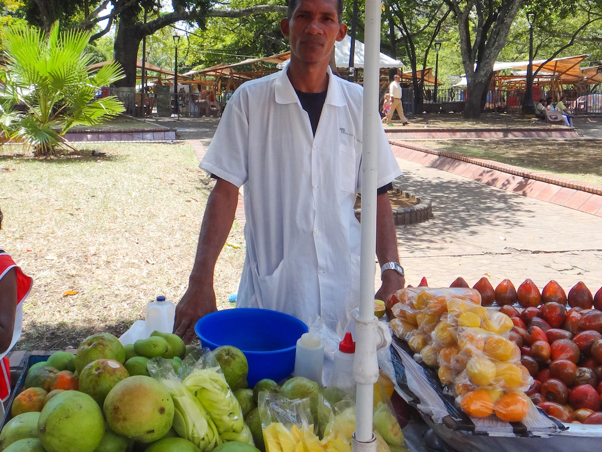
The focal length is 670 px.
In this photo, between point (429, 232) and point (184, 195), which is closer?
point (429, 232)

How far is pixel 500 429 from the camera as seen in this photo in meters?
1.44

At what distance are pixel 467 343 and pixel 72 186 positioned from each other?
9750 millimetres

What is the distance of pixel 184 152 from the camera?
50.9 feet

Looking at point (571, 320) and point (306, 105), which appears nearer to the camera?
point (571, 320)

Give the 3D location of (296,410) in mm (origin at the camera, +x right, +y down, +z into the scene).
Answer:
(-11, 477, 1720)

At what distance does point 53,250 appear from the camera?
6.84m

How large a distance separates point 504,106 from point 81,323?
37.6 meters

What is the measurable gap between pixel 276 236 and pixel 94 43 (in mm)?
31573

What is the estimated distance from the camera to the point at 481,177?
42.0 ft

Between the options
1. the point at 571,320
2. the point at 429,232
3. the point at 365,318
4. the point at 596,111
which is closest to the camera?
the point at 365,318

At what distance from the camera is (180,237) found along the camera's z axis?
24.6 ft

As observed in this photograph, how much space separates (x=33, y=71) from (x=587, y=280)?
1070cm

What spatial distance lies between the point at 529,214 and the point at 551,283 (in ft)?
24.6

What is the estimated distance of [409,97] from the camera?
3355cm

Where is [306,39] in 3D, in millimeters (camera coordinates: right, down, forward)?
(23, -704, 2569)

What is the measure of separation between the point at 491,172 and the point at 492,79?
3033 cm

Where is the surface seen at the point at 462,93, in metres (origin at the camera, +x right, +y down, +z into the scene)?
(10.68, -8.79, 43.96)

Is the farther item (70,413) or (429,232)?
(429,232)

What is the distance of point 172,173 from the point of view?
12.1 meters

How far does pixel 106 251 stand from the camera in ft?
22.6

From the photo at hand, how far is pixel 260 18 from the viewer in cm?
3765

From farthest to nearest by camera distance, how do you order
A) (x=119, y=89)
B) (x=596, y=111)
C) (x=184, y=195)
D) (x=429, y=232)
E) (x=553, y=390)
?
1. (x=596, y=111)
2. (x=119, y=89)
3. (x=184, y=195)
4. (x=429, y=232)
5. (x=553, y=390)
